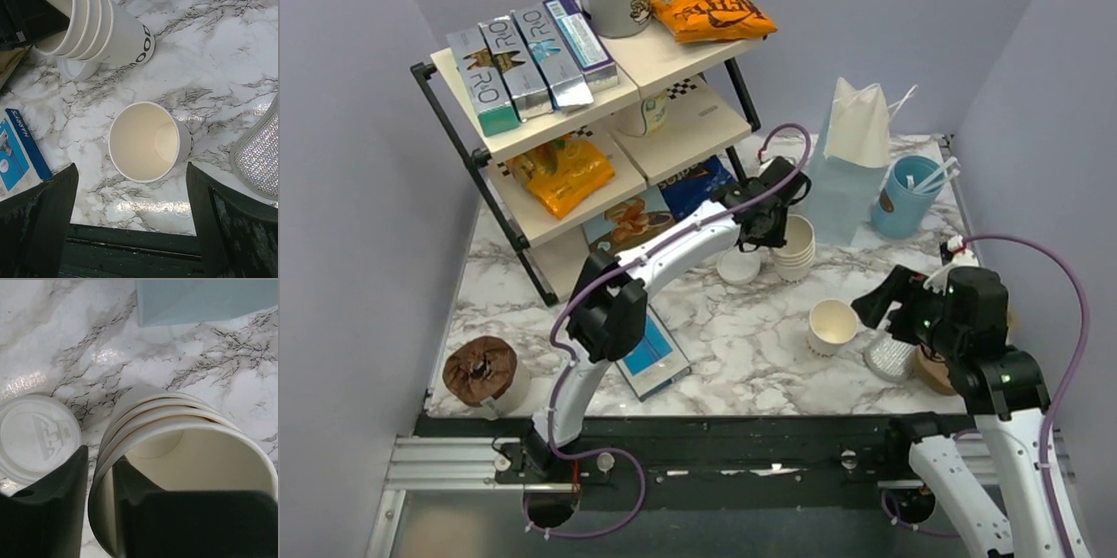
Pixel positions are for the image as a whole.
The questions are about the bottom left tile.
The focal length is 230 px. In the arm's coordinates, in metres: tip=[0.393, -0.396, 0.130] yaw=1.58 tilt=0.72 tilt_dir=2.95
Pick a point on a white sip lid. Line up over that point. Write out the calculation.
White sip lid: at (33, 437)
Going straight down, the gripper lands at: (87, 422)
Offset right in the image ≈ -0.056 m
Offset up in the image ≈ -0.011 m
Image right, in the arm's axes = (cos(yaw), sin(yaw)) = (cos(1.58), sin(1.58)) = (-0.009, 1.000)
Image up, in the arm's axes = (-sin(yaw), cos(yaw)) = (-1.000, -0.009)
Move = offset right × image right + offset up × image up = -0.056 × (-0.009, 1.000) + (-0.011) × (-1.000, -0.009) = (0.012, -0.056) m
Target = tip + move = (0.393, -0.396) + (0.012, -0.056) = (0.405, -0.452) m
Length of the move = √(0.012² + (-0.056)²) = 0.057 m
Lined up to begin with (within 0.02 m)? 0.057 ≥ 0.02, so no
